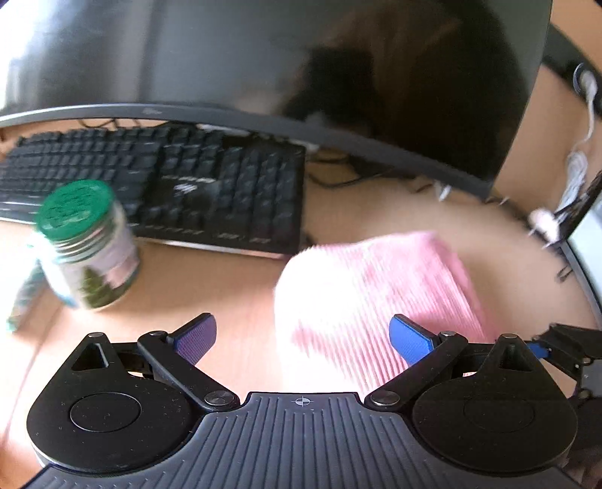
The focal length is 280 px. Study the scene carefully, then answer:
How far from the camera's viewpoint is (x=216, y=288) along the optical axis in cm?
21.1

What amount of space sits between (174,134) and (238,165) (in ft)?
0.252

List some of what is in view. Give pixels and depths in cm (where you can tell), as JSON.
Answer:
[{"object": "pink ribbed garment", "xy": [376, 286]}, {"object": "green lid", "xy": [75, 208], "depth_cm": 13.3}, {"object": "wooden desk", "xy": [233, 293], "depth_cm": 21.2}, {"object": "black keyboard", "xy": [169, 188], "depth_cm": 22.5}, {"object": "curved monitor", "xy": [263, 68], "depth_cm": 18.7}]

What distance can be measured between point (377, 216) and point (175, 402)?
0.303 meters

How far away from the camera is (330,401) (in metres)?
0.063

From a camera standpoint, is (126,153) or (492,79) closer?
(492,79)

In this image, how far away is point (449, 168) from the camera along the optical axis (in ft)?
0.729

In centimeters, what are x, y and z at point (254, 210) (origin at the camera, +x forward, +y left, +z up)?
(23.3, 3.3, 3.5)

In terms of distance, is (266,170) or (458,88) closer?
(458,88)

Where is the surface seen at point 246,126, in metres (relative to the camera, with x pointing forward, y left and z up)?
(0.222, 0.041, 0.106)

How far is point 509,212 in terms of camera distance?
42.7 cm

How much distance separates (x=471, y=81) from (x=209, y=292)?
0.893ft

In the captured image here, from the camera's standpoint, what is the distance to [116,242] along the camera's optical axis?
0.157m

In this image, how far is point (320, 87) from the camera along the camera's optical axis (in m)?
0.195

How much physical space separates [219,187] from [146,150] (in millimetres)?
85

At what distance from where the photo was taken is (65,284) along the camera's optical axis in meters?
0.136

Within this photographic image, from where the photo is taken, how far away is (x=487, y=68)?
156 millimetres

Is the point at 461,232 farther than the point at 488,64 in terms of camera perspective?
Yes
